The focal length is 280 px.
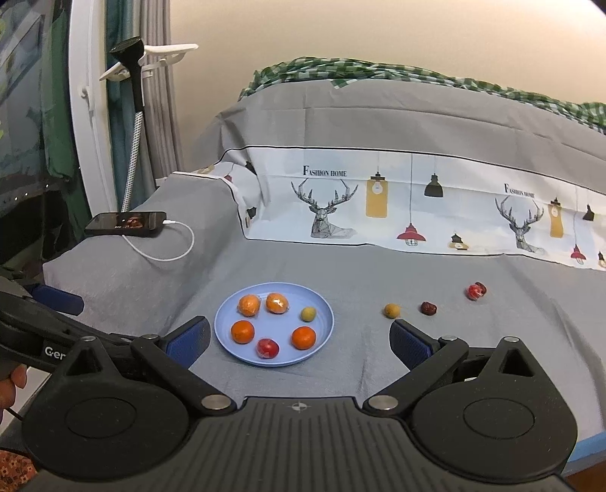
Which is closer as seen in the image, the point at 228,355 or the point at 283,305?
the point at 228,355

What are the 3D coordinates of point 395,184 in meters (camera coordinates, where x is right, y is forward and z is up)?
(0.269, 0.763, 0.199)

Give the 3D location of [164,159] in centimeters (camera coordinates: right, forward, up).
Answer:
(-55.4, 100.9, 38.5)

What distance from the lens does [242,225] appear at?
0.748 meters

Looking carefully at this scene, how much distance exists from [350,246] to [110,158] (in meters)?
1.037

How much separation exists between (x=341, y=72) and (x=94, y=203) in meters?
1.121

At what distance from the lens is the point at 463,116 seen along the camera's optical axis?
0.660m

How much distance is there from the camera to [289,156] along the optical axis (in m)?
0.806

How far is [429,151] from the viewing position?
71.5cm

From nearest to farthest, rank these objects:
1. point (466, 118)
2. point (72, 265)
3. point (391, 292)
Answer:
point (72, 265) < point (391, 292) < point (466, 118)

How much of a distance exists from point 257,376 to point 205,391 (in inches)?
14.09

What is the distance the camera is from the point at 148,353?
7.5cm

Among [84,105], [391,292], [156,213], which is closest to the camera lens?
[156,213]

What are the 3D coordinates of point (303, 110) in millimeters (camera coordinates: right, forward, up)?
(6, 779, 432)

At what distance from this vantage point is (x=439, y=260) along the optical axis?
641 millimetres

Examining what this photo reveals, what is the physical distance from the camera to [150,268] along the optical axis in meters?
0.425

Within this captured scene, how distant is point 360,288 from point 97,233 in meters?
0.528

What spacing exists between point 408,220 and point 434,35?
677mm

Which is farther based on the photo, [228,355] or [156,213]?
[156,213]

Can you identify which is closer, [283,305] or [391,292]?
[283,305]

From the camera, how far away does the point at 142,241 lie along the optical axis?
17.25 inches

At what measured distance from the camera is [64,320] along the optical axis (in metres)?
0.109

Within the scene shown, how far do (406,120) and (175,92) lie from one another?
0.964 metres
